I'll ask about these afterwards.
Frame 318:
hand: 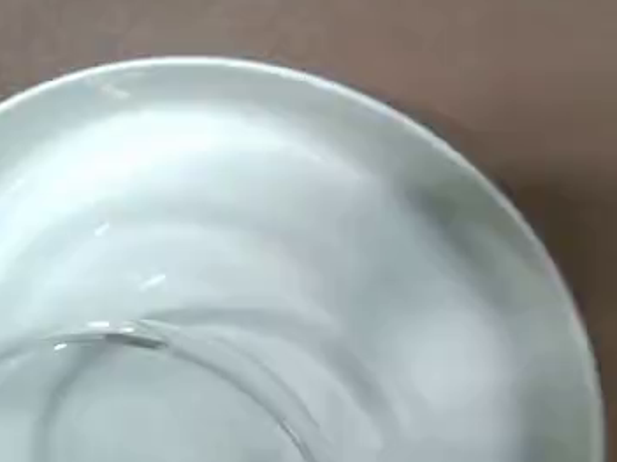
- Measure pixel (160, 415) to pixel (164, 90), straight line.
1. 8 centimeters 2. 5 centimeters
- 1
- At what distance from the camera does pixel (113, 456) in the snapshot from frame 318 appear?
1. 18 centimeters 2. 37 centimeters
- 1
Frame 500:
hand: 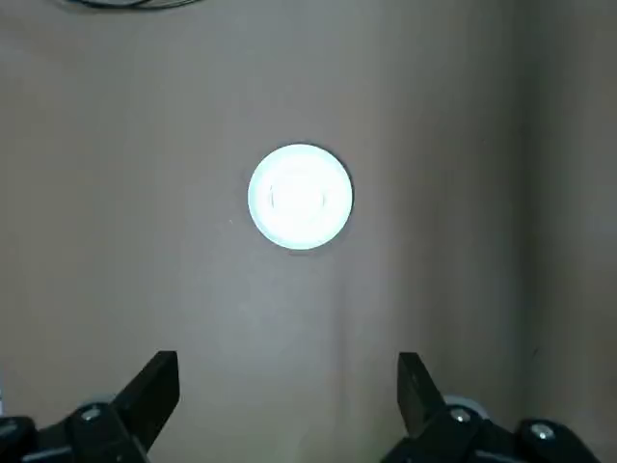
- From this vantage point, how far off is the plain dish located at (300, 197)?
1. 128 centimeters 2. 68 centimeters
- 2
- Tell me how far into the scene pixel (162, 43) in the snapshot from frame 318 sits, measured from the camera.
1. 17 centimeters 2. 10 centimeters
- 1
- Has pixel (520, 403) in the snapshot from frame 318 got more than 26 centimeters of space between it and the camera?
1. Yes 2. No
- 2
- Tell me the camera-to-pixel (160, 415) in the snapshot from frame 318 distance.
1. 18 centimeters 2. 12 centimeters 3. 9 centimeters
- 1
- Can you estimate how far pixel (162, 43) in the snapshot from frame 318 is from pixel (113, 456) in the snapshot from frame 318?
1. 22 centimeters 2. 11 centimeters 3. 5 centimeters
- 2
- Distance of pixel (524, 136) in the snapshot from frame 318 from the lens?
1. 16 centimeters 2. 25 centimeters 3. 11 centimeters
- 1
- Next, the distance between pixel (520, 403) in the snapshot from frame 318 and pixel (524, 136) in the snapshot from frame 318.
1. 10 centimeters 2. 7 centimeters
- 2
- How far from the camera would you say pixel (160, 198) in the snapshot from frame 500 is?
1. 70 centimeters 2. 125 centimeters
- 1
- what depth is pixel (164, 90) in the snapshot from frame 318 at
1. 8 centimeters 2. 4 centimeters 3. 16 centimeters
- 3
